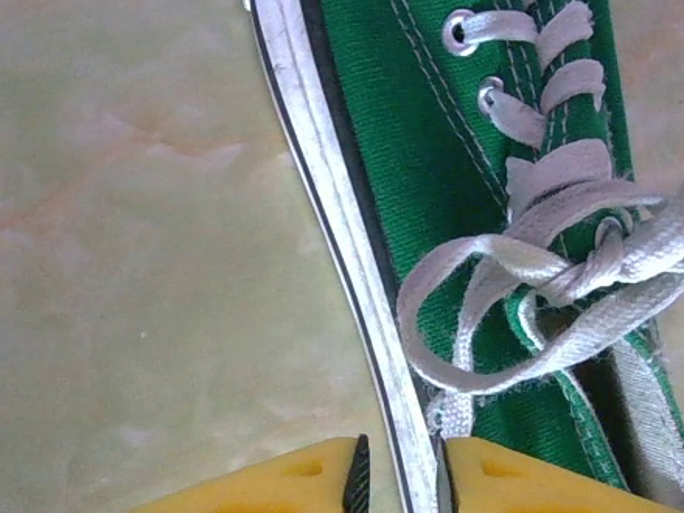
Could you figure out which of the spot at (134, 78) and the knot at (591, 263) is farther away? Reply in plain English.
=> I'd go with the spot at (134, 78).
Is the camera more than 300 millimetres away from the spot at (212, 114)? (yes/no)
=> No
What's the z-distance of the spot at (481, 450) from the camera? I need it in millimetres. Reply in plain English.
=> About 83 millimetres.
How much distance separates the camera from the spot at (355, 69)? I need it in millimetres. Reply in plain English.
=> Roughly 127 millimetres.
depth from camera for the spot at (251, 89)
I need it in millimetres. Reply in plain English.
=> Maybe 148 millimetres.
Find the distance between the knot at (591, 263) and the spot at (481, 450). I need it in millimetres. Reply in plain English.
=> I get 39 millimetres.
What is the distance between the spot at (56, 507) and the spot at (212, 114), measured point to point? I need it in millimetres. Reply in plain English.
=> Close to 89 millimetres.
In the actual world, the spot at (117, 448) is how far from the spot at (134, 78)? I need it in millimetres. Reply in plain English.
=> 81 millimetres
